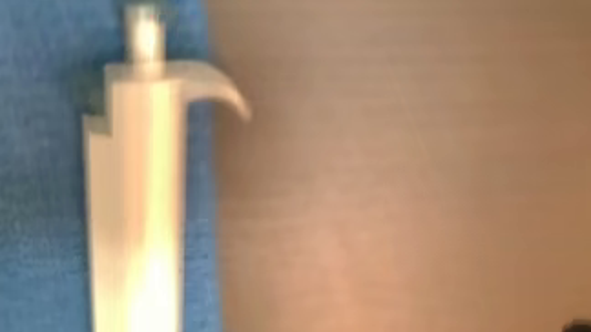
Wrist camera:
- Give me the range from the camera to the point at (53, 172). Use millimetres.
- 208 millimeters.
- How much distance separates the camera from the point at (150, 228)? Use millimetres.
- 207 millimeters.
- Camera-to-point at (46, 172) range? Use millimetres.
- 207 millimeters.
